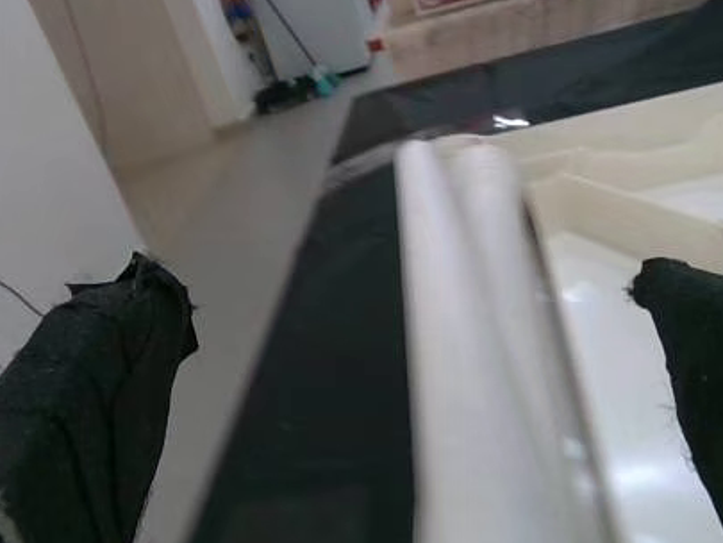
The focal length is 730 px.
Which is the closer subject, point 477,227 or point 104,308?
point 104,308

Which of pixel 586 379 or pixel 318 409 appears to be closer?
pixel 586 379

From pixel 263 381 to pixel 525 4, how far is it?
0.867m

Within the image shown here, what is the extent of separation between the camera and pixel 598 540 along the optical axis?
0.174 m

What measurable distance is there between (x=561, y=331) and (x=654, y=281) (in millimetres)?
173

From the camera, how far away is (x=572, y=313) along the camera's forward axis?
11.94 inches

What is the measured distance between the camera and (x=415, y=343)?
263mm

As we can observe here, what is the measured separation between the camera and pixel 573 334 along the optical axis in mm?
285

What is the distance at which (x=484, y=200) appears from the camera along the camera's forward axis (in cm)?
36.1

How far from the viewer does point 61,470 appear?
70mm

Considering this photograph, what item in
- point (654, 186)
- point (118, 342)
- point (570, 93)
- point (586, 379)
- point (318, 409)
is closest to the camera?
point (118, 342)

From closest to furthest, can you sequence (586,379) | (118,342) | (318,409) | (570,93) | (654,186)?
(118,342) → (586,379) → (318,409) → (654,186) → (570,93)

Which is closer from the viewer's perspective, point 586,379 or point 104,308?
point 104,308

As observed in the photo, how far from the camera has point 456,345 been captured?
24.3 centimetres

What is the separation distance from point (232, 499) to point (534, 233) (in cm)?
17.7

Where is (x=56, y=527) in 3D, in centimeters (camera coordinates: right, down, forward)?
(-2.8, 2.4, 6.9)

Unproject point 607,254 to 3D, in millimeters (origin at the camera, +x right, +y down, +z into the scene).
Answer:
(117, -8, 344)

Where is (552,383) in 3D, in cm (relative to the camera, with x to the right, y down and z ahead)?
(5.9, 3.4, 22.8)

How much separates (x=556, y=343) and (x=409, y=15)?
97.7cm

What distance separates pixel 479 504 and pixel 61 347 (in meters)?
0.129

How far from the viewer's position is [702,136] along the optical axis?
1.320ft

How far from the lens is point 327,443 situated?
11.88 inches

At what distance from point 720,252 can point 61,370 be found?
0.295 metres
